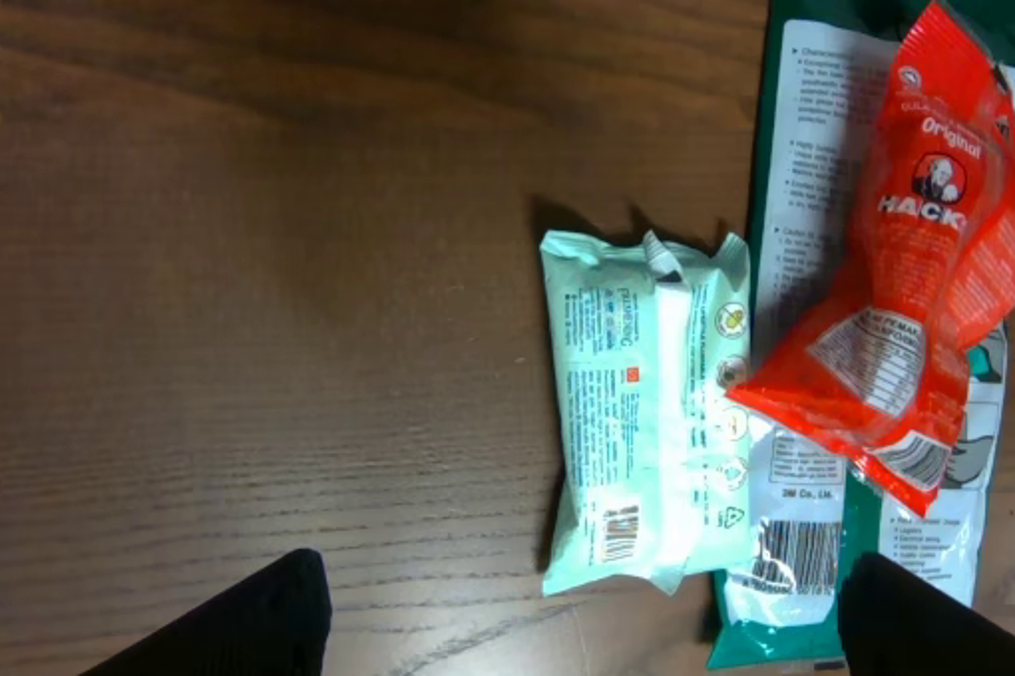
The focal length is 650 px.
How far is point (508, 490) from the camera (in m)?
0.24
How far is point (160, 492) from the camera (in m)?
0.21
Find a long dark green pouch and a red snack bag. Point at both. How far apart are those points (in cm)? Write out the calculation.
Long dark green pouch: pixel (824, 519), depth ≈ 26.4 cm
Red snack bag: pixel (970, 209), depth ≈ 21.2 cm
Offset across the image ≈ 11.9 cm
Depth offset = 26.4 − 21.2 = 5.2 cm
Distance = √(offset across the image² + depth offset²) = √(11.9² + 5.2²) = 13.0 cm
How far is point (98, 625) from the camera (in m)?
0.21
